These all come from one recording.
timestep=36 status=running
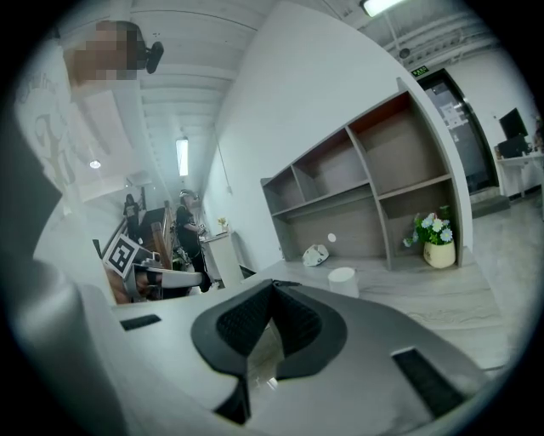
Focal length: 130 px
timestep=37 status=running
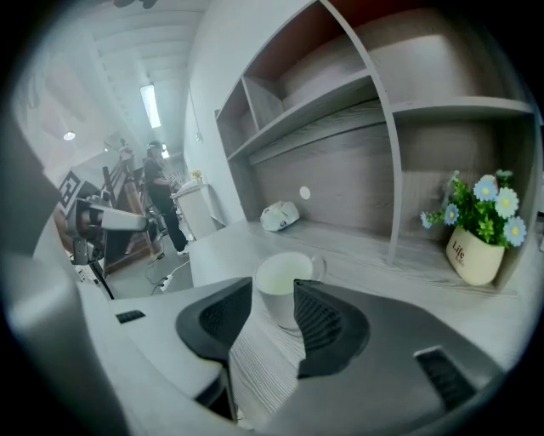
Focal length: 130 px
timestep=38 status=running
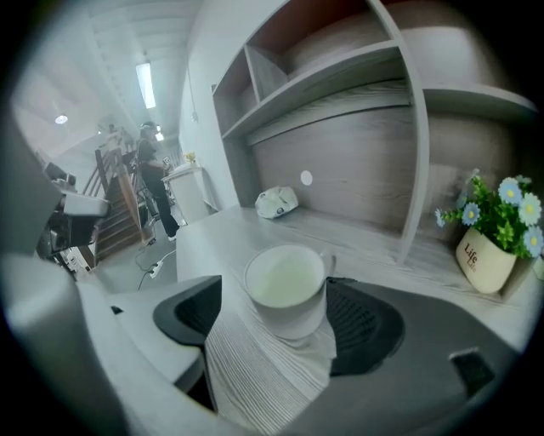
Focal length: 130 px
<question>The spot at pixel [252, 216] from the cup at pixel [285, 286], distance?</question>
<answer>approximately 423 millimetres</answer>
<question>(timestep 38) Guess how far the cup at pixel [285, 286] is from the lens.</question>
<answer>approximately 105 millimetres</answer>
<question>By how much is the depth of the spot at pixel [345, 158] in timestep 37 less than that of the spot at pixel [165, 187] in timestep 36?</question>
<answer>2873 millimetres</answer>
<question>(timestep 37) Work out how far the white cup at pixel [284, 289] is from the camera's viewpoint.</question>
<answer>approximately 137 millimetres</answer>
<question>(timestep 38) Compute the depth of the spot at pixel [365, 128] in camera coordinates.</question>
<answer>approximately 221 millimetres</answer>
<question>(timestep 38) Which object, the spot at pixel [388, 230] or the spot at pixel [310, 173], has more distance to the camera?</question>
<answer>the spot at pixel [310, 173]</answer>
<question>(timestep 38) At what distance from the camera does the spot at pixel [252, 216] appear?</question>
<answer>approximately 514 millimetres</answer>
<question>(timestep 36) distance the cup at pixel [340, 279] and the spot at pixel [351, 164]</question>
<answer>approximately 493 millimetres</answer>
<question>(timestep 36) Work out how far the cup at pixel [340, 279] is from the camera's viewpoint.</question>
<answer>approximately 321 millimetres</answer>
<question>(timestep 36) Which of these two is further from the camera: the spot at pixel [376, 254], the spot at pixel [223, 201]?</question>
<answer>the spot at pixel [223, 201]</answer>
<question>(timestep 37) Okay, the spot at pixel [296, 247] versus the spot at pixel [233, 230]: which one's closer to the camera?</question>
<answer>the spot at pixel [296, 247]</answer>
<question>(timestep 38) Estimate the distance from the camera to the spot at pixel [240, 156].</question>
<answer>approximately 581 millimetres</answer>
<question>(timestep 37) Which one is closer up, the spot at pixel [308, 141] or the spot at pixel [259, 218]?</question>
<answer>the spot at pixel [308, 141]</answer>
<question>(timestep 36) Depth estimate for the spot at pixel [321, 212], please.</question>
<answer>approximately 710 millimetres</answer>
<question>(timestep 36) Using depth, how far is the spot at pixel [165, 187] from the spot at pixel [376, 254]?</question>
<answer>approximately 4710 millimetres</answer>
